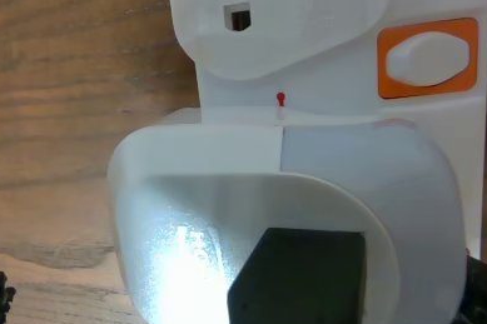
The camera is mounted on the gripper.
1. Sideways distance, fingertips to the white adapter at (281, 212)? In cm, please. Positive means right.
+1.6
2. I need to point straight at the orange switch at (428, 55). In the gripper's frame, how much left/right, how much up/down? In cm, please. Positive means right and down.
+5.1, -5.2
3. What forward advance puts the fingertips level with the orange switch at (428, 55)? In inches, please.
0.5
